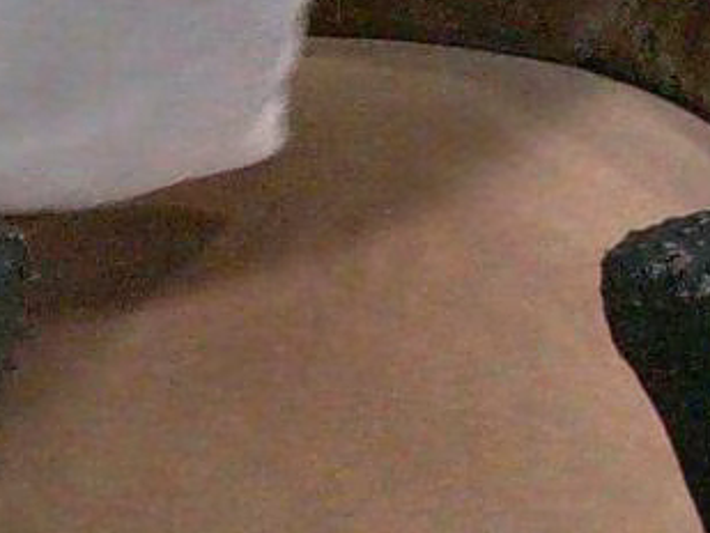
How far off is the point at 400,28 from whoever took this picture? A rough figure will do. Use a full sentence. The point at 400,28 lies at roughly 607 millimetres from the camera.
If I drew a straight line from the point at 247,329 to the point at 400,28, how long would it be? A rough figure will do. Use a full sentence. From the point at 247,329 to the point at 400,28 it is 268 millimetres.
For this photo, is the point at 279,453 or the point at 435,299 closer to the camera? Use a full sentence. Between the point at 279,453 and the point at 435,299, the one closer to the camera is the point at 279,453.
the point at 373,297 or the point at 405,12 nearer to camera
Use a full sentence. Of the point at 373,297 and the point at 405,12, the lower depth value goes to the point at 373,297.
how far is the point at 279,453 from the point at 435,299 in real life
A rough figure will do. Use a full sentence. The point at 435,299 and the point at 279,453 are 112 millimetres apart.
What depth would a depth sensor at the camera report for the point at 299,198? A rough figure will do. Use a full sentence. By my estimate, the point at 299,198 is 489 millimetres from the camera.
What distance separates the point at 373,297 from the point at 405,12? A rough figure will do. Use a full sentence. From the point at 373,297 to the point at 405,12 it is 232 millimetres.
